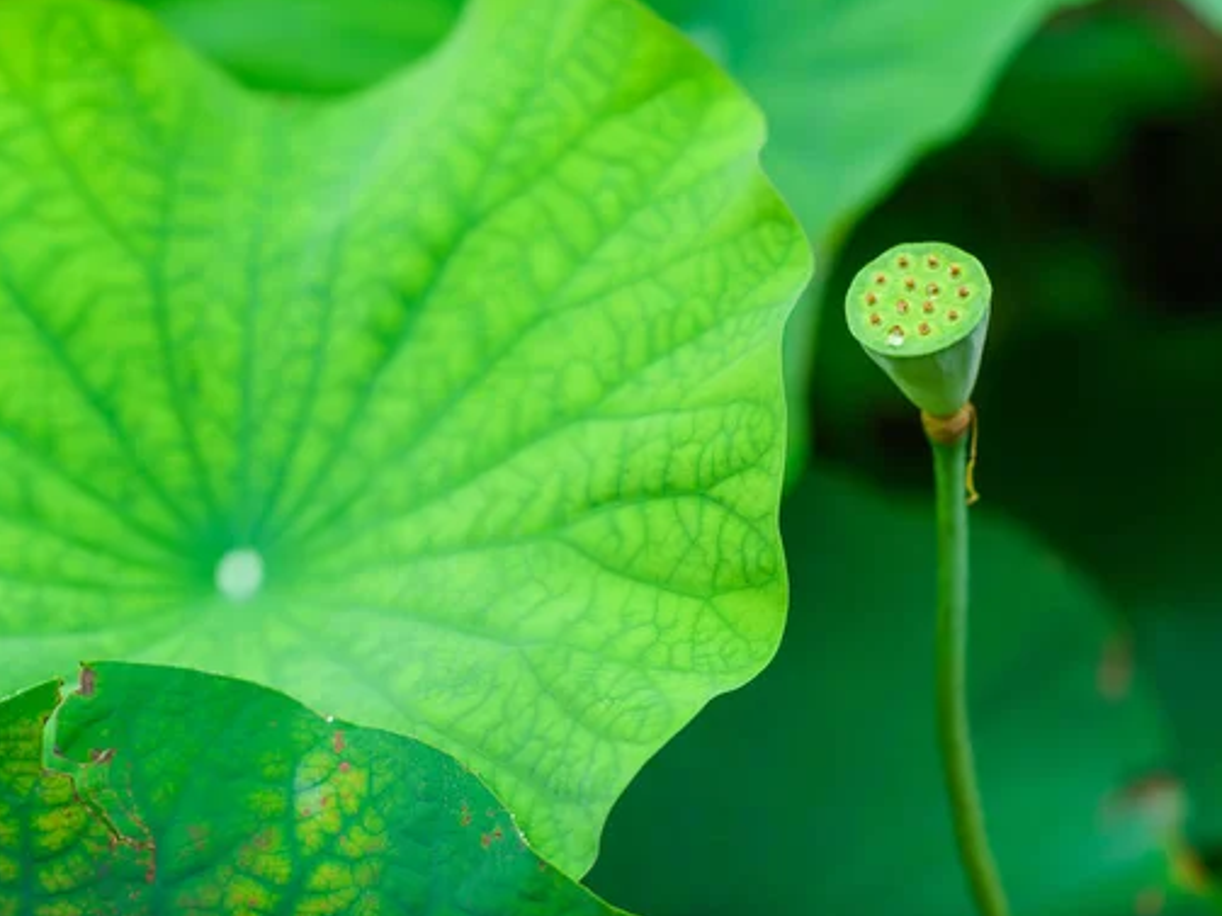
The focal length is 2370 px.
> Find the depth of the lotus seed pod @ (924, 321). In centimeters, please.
99.7 centimeters.
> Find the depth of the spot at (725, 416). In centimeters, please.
114.0 centimeters.
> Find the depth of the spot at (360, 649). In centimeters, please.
116.5 centimeters.
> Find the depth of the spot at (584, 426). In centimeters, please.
119.0 centimeters.
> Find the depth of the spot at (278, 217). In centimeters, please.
129.6 centimeters.
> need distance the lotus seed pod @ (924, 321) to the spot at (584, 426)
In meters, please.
0.247 meters.
